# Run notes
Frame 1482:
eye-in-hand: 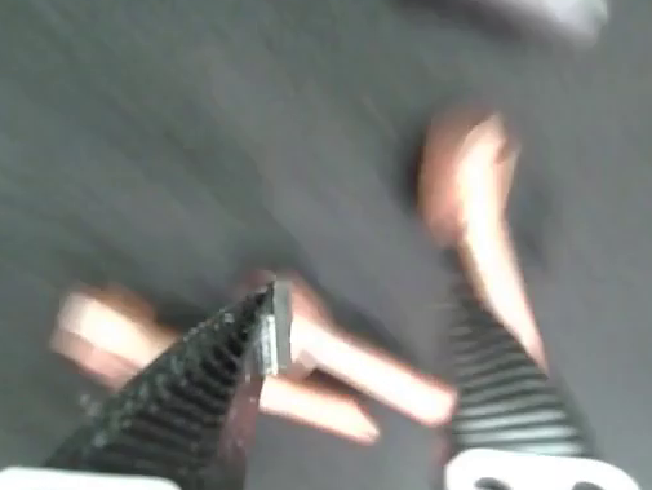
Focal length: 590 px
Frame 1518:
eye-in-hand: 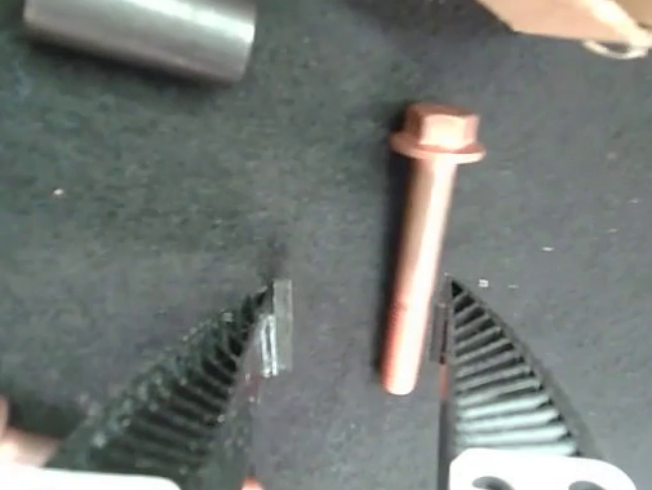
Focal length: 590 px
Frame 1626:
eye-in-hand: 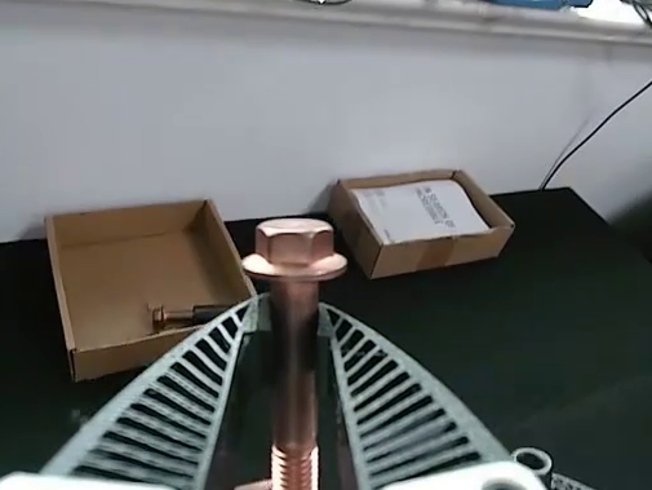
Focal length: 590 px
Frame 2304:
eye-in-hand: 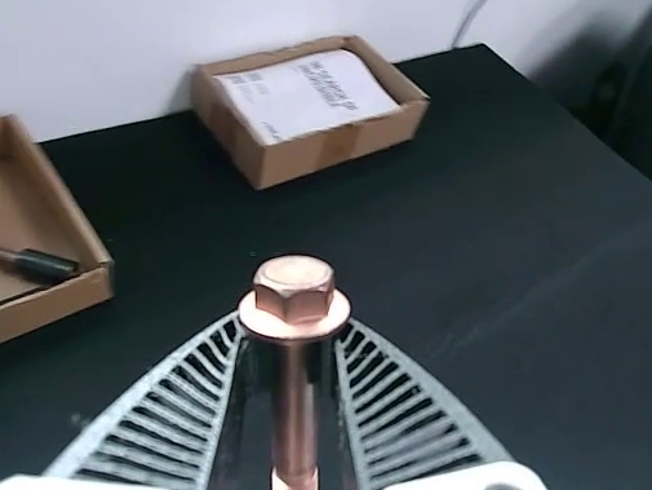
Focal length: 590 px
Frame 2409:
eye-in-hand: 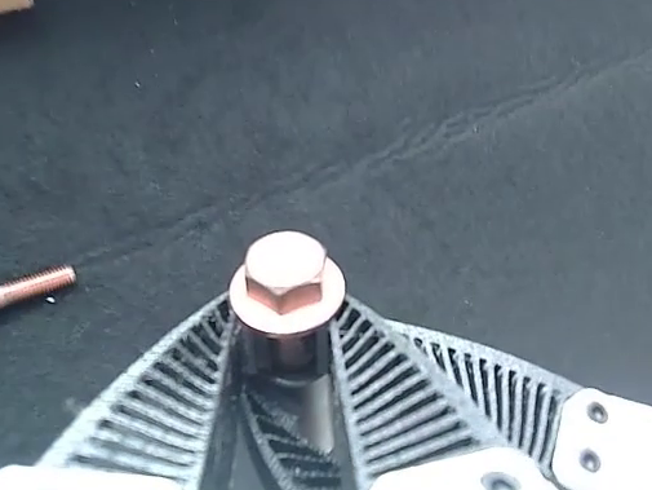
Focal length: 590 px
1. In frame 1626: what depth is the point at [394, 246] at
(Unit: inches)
26.4 in
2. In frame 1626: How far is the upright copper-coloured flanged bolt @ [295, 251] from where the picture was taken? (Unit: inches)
4.9 in
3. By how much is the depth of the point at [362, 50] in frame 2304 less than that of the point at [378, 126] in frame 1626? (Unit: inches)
4.3 in
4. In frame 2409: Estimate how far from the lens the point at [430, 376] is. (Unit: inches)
3.9 in
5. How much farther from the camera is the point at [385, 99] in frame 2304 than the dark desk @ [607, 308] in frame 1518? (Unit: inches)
15.9 in
